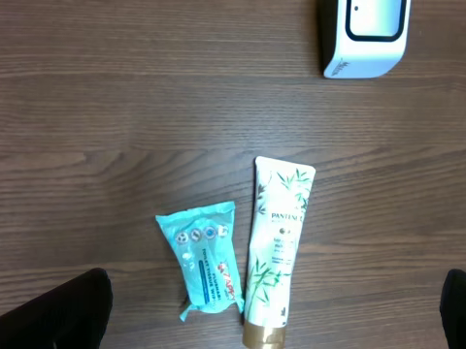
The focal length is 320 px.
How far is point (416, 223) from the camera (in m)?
0.431
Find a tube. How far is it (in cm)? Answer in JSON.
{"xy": [283, 177], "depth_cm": 37.2}
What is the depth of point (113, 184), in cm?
35.2
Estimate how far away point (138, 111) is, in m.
0.361
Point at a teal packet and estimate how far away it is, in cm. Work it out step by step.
Pixel: (197, 228)
Opposite edges: (194, 209), (215, 312)
Size in the image = √((215 − 194)² + (312 − 209)²) = 105 px
Real size ≈ 11.7 cm
Depth = focal length × real size ÷ size in the image = 320 × 11.7 ÷ 105 = 35.7 cm
